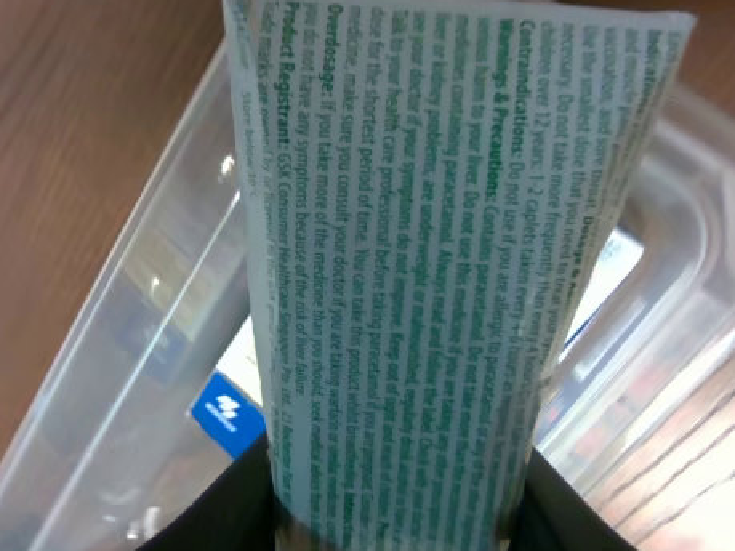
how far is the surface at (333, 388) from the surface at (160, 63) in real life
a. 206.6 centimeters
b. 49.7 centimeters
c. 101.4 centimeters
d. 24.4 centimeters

d. 24.4 centimeters

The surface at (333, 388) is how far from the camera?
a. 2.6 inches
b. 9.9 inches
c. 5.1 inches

a. 2.6 inches

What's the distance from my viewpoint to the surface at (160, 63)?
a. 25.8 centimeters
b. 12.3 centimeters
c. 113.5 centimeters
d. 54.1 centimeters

a. 25.8 centimeters

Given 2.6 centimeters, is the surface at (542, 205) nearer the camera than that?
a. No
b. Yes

a. No

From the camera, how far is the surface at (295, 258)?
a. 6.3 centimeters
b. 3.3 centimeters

a. 6.3 centimeters

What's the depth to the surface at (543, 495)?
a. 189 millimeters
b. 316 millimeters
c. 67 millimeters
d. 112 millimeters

c. 67 millimeters

